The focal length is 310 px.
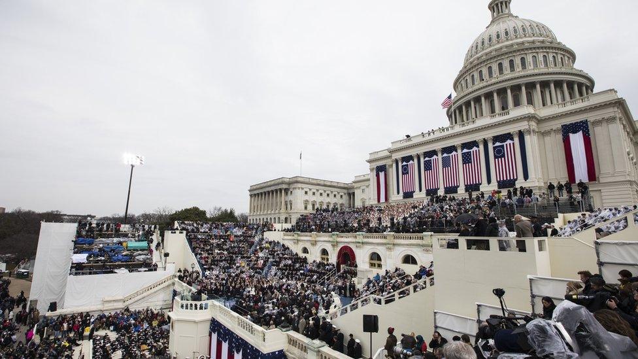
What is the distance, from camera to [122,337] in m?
22.0

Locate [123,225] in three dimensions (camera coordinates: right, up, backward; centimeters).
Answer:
(-2730, -647, -4338)

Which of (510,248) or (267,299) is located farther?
(267,299)

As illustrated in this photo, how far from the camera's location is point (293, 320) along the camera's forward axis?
49.2 ft

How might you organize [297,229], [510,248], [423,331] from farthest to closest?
[297,229] > [423,331] > [510,248]

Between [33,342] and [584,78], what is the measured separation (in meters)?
76.4

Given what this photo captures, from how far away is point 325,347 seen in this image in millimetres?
10844

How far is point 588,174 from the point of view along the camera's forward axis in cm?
3444

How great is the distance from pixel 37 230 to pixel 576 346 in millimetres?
97300

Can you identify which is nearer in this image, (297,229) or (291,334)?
(291,334)

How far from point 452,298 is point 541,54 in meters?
58.9

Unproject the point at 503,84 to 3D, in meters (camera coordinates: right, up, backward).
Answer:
(30.56, 15.85, -51.66)

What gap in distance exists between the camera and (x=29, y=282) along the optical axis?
51.4 m

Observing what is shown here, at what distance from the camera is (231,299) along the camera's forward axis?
23250 mm

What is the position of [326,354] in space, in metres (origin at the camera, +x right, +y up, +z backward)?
(0.25, -5.86, -10.44)

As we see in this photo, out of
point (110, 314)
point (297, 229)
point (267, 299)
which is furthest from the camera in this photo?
point (297, 229)

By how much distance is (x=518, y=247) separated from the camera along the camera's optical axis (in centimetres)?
1116

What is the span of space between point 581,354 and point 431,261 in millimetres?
21939

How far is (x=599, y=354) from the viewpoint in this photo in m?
2.75

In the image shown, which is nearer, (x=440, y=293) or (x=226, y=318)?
(x=440, y=293)

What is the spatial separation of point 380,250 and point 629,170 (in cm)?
2956

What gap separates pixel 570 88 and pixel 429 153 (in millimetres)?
30065

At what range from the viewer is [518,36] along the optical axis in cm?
5700
